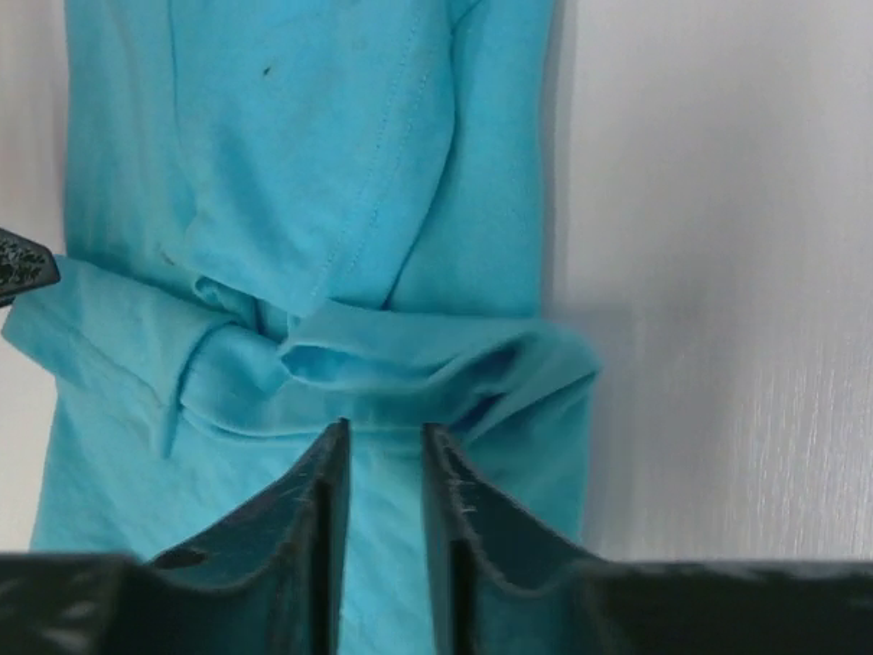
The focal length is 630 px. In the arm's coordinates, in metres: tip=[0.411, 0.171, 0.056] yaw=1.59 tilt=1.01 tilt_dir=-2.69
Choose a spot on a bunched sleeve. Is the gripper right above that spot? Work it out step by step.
Bunched sleeve: pixel (427, 362)
Going straight down, the gripper lands at: (459, 422)
Error right in the picture ~ 0.001 m
Error up in the picture ~ 0.017 m
Picture right, in the arm's axes = (cos(yaw), sin(yaw)) = (cos(1.59), sin(1.59)) = (-0.019, 1.000)
Picture up, in the arm's axes = (-sin(yaw), cos(yaw)) = (-1.000, -0.019)
Move = error right * picture right + error up * picture up = 0.001 * (-0.019, 1.000) + 0.017 * (-1.000, -0.019) = (-0.017, 0.001) m
Goal = tip + move = (0.411, 0.171) + (-0.017, 0.001) = (0.394, 0.172) m
Distance to move = sqrt((-0.017)**2 + 0.001**2) = 0.017 m
Lined up (within 0.02 m)? 0.017 < 0.02, so yes
